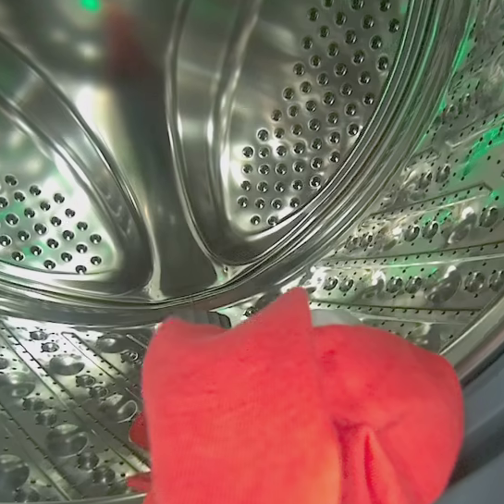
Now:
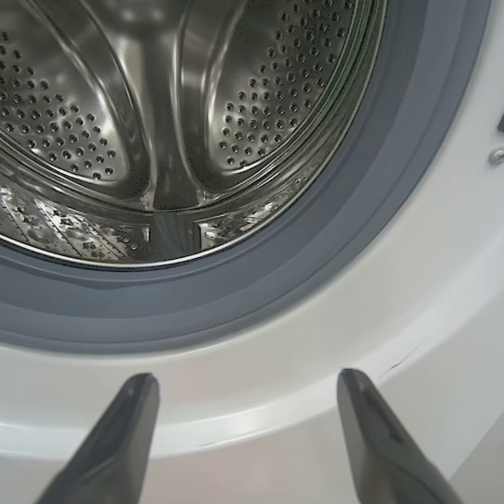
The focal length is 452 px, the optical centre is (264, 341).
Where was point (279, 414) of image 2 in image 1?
out of view
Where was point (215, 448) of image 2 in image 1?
out of view
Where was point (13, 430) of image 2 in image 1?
out of view
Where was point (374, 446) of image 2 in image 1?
on the gripper
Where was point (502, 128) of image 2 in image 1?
out of view
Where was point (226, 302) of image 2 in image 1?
out of view
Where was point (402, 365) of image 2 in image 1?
out of view
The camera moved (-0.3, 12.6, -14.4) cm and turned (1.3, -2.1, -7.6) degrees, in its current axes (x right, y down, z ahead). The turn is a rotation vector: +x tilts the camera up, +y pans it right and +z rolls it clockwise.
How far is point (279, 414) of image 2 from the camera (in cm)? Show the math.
Same point in image 1: out of view, so can't triangulate
Estimated depth ≈ 31.7 cm
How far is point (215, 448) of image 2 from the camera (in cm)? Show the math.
Same point in image 1: out of view, so can't triangulate
Estimated depth ≈ 32.1 cm
